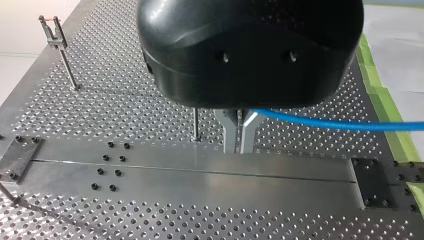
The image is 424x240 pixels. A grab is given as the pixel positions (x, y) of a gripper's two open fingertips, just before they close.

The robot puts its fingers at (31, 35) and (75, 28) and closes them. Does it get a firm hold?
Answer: Yes

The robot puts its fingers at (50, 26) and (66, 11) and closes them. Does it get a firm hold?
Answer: No

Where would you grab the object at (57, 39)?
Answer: [[39, 37], [66, 26]]

